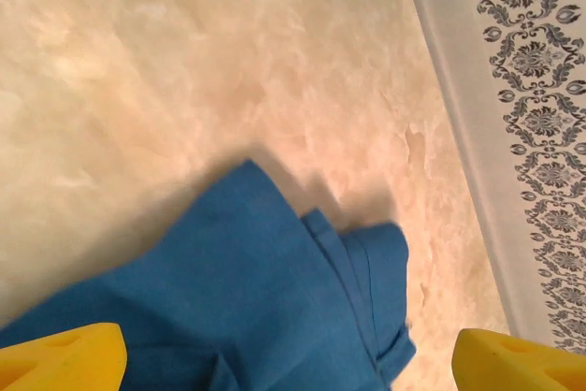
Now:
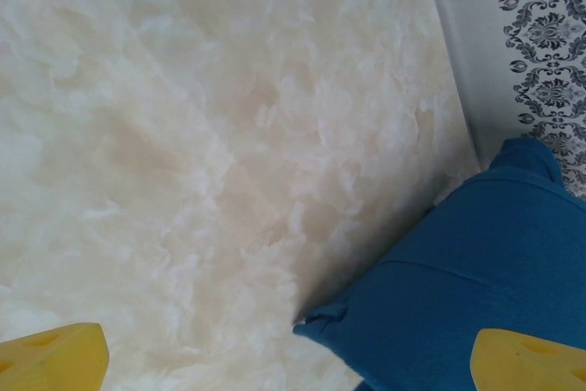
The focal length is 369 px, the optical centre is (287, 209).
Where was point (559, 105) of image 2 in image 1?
[549, 133]
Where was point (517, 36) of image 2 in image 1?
[502, 65]
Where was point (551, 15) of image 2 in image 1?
[533, 44]
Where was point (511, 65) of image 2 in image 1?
[499, 94]
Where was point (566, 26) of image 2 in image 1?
[548, 54]
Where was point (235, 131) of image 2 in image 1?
[220, 122]
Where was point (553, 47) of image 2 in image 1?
[538, 75]
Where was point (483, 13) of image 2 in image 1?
[470, 44]
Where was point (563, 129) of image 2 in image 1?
[555, 159]
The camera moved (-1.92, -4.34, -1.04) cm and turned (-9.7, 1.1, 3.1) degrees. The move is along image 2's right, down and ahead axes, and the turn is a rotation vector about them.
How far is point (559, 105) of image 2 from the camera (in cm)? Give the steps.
Same point in image 1: (549, 133)
Lens distortion: small
With the camera's turn undone = (549, 133) rotated by (9.7, -1.1, -3.1) degrees = (546, 52)
Disparity in y = 52 - 105 = -53 px
Pixels from centre = 52 - 209 = -157 px
Depth = (focal length × move down - pixels from centre × move ahead) / disparity = (369 × (-4.34) - (-157) × (-1.04)) / (-53) = (-1601.46 - 163.28) / (-53) = -1764.74 / (-53) = 33.3 cm
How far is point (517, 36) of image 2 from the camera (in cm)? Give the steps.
Same point in image 1: (502, 65)
Lens distortion: small
With the camera's turn undone = (502, 65) rotated by (9.7, -1.1, -3.1) degrees = (501, -23)
Disparity in y = -23 - 36 = -59 px
Pixels from centre = -23 - 209 = -232 px
Depth = (focal length × move down - pixels from centre × move ahead) / disparity = (369 × (-4.34) - (-232) × (-1.04)) / (-59) = (-1601.46 - 241.28) / (-59) = -1842.74 / (-59) = 31.2 cm
